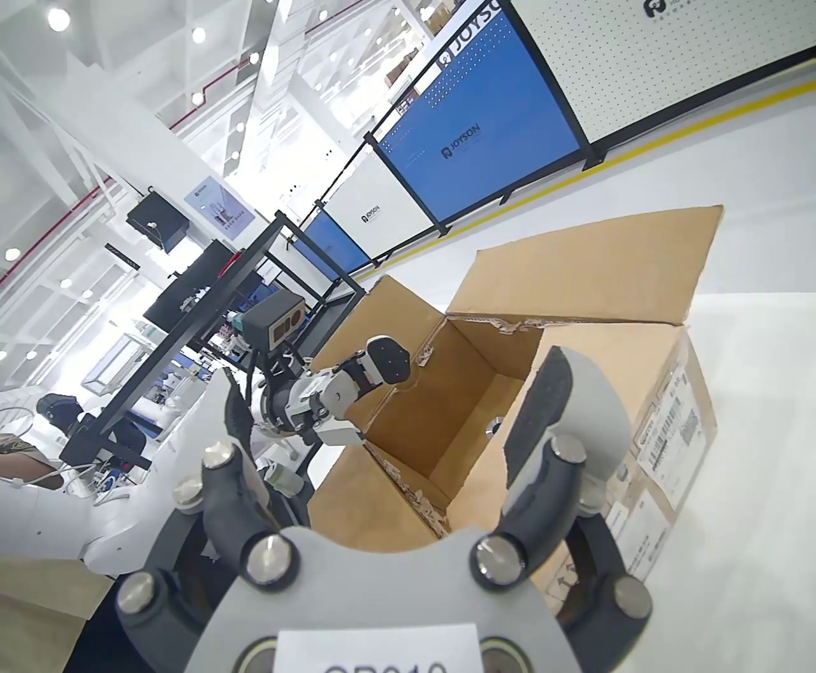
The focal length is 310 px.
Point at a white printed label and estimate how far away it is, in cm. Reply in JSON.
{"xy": [423, 648], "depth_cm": 4.6}
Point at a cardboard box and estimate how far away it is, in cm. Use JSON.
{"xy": [607, 290], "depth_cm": 27.5}
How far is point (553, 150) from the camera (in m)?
2.07
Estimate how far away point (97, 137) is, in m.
3.05
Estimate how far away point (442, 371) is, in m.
0.48
